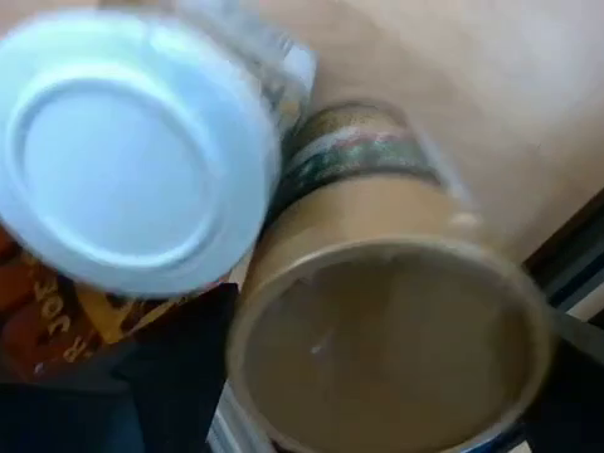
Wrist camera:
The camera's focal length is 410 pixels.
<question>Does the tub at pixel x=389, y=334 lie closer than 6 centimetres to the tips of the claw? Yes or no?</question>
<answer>Yes.</answer>
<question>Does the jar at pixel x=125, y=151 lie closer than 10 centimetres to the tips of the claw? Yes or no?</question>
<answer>Yes.</answer>
